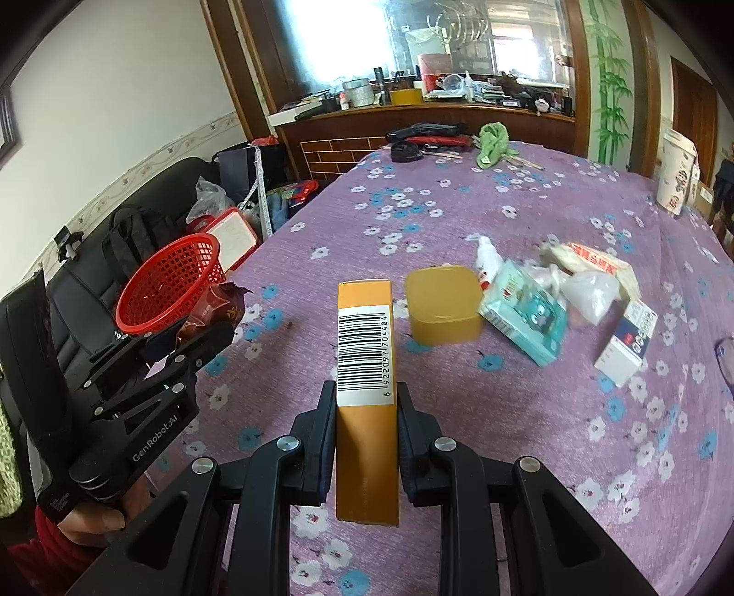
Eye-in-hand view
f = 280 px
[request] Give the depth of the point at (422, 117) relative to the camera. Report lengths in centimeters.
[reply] Around 70.1 cm
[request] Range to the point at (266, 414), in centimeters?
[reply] Around 21.2 cm
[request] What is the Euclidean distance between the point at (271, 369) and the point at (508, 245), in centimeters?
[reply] Around 28.8 cm
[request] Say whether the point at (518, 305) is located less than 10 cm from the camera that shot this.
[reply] No
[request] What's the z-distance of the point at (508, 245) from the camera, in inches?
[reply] Around 11.4 in
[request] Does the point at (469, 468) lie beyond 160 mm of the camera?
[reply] No
